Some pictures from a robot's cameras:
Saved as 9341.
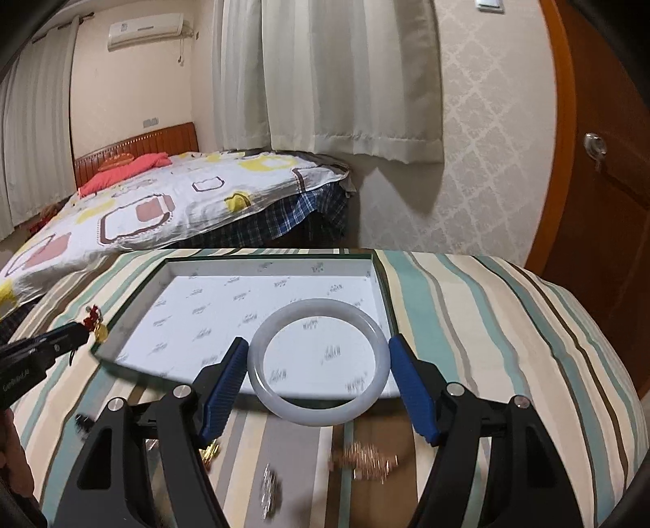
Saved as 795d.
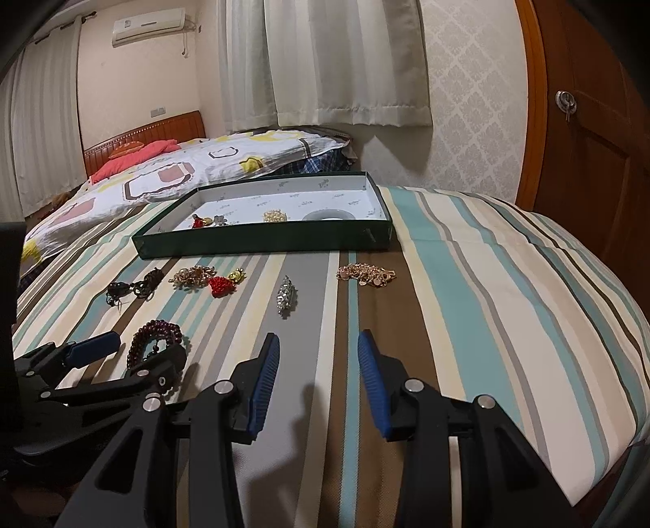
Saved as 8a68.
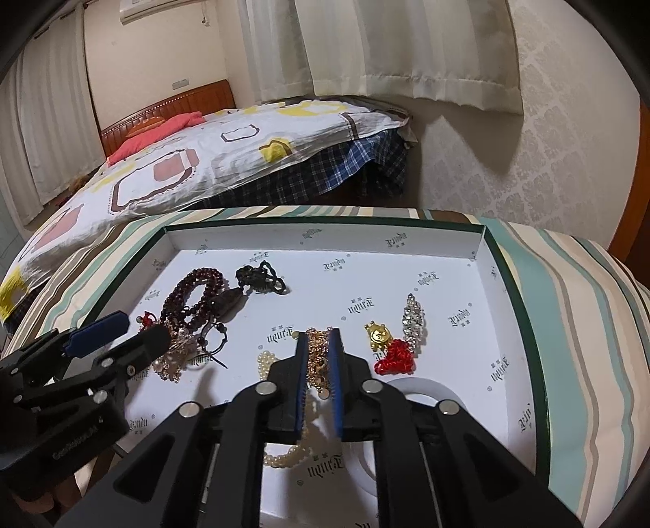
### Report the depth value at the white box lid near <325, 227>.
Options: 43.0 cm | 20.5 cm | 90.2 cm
20.5 cm

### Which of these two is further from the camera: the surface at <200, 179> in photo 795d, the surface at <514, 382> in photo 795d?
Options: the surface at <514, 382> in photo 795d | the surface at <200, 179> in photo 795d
the surface at <200, 179> in photo 795d

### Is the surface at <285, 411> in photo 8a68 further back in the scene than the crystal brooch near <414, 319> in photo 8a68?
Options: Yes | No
No

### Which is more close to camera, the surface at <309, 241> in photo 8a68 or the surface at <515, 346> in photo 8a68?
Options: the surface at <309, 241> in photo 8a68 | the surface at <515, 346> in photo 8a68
the surface at <515, 346> in photo 8a68

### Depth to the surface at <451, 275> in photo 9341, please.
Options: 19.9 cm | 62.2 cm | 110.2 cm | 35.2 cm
35.2 cm

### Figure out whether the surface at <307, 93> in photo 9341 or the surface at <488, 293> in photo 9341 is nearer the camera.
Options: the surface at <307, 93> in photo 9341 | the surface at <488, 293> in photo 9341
the surface at <488, 293> in photo 9341

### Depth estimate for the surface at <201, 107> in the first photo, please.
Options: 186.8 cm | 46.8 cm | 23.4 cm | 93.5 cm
186.8 cm

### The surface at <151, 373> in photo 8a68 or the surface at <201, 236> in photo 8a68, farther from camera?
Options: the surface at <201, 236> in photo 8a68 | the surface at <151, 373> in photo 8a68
the surface at <201, 236> in photo 8a68

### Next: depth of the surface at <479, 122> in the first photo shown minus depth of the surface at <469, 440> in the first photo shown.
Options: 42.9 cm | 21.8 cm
42.9 cm

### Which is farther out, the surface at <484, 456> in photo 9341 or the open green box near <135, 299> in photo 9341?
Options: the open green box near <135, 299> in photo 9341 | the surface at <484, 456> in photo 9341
the open green box near <135, 299> in photo 9341

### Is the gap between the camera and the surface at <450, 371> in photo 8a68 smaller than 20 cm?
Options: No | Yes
Yes

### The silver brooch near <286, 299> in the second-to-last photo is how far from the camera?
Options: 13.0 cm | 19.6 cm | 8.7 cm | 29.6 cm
19.6 cm

